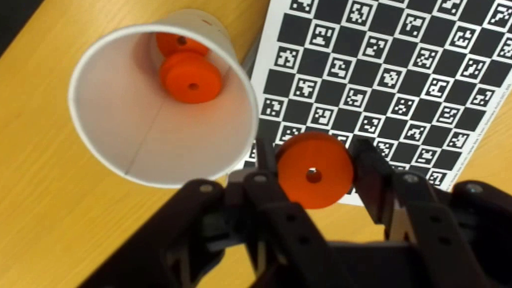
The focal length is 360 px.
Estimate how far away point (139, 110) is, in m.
0.229
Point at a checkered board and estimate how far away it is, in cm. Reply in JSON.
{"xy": [412, 12], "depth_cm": 24.6}
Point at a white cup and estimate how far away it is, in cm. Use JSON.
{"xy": [166, 141], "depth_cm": 22.0}
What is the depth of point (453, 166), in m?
0.312
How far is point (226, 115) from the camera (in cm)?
21.8
